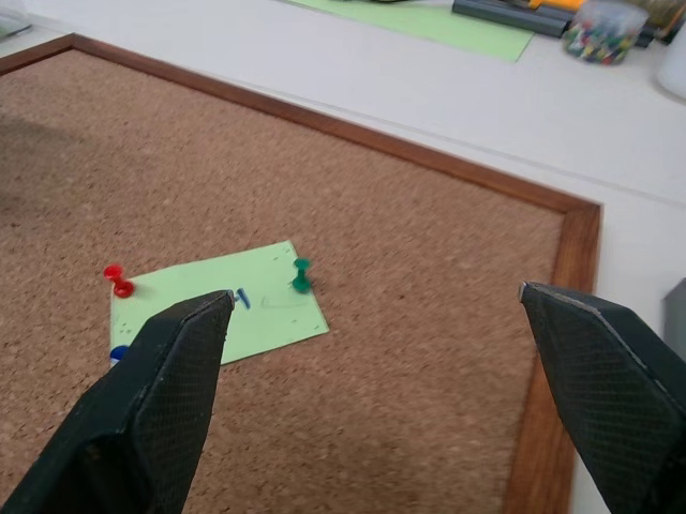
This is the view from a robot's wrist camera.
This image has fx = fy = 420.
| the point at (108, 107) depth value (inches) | 10.2 |
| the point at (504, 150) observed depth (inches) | 11.1 |
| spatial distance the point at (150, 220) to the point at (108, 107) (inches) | 4.5 |
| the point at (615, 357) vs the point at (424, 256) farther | point at (424, 256) |
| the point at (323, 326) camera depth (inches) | 6.4 |
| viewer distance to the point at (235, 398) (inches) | 5.6 |
